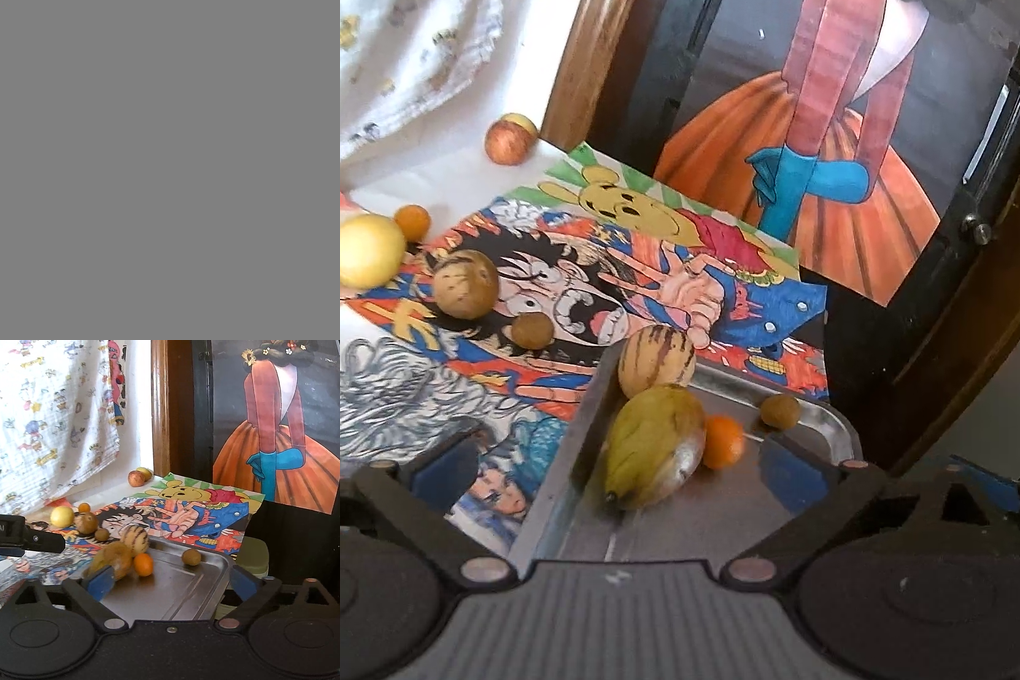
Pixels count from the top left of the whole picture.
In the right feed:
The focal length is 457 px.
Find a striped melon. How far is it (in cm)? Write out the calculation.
Position in the image: (657, 360)
Edge pixels: (617, 366), (694, 349)
Apparent span = √((694 − 617)² + (366 − 349)²) = 79 px
Physical span ≈ 4.8 cm
Depth = focal length × physical span / apparent span = 457 × 4.8 / 79 = 27.8 cm
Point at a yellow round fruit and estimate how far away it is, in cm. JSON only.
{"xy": [368, 250], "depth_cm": 26.7}
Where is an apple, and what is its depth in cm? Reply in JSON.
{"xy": [506, 143], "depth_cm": 54.1}
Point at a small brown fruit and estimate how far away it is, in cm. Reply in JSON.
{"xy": [781, 411], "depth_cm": 30.1}
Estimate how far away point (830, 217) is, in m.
0.821
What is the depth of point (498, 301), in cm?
33.2
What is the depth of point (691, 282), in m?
0.431
